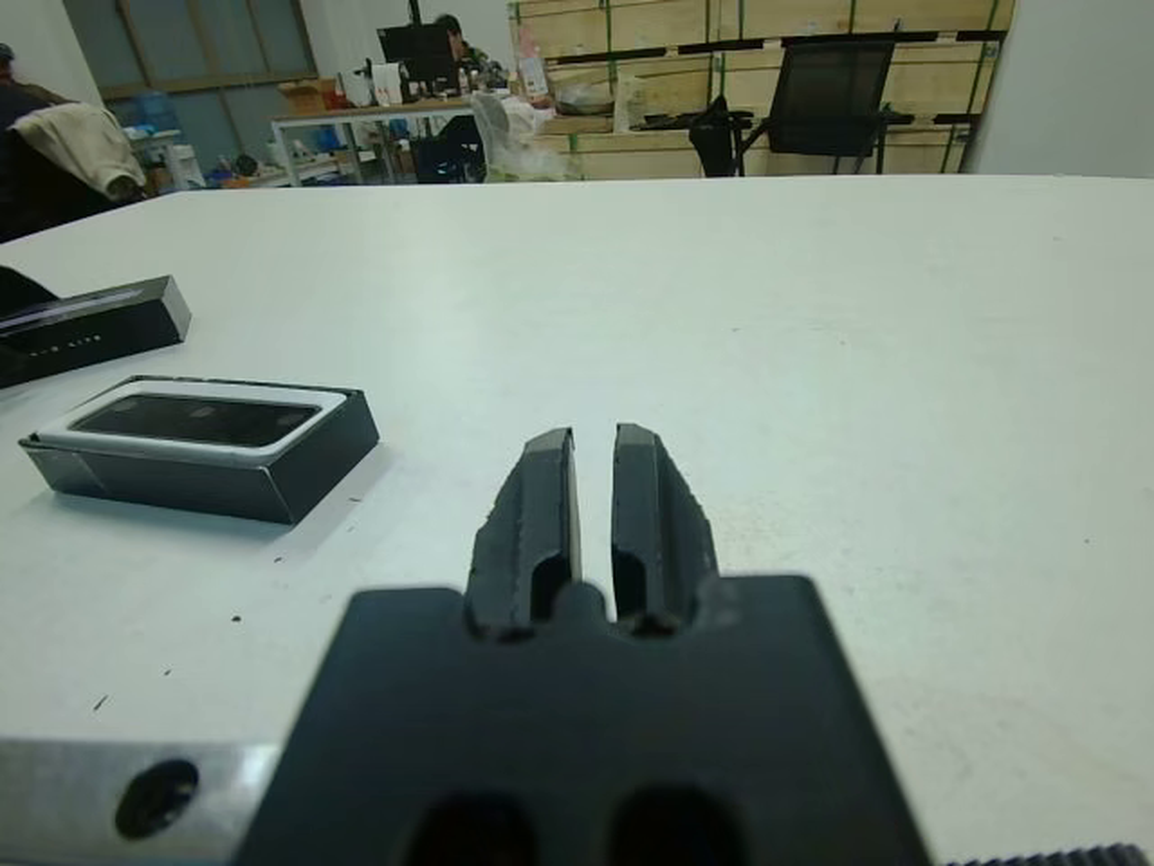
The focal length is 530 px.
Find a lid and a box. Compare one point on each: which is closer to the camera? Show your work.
Lid: pixel (91, 323), depth ~ 26.9 cm
Box: pixel (201, 450), depth ~ 15.9 cm
Compare the depths: 15.9 < 26.9
Closer: box
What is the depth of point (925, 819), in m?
0.092
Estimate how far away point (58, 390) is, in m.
0.255
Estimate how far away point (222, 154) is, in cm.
377.7
